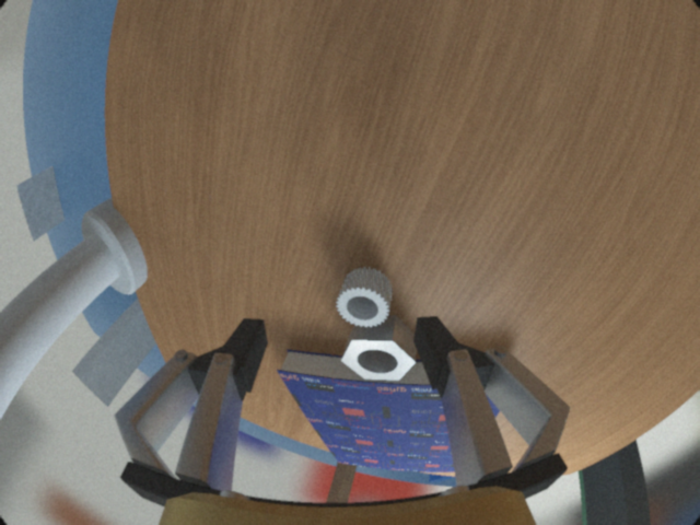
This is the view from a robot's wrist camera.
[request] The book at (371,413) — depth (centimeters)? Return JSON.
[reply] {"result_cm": 18.9}
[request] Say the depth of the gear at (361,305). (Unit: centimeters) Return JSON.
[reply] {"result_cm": 14.5}
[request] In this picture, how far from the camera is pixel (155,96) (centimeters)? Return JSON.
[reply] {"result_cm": 10.6}
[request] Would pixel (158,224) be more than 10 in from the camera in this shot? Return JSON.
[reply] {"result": false}
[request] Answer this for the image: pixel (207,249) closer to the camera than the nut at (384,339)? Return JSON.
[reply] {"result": false}
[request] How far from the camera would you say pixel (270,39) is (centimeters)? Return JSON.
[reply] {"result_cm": 8.5}
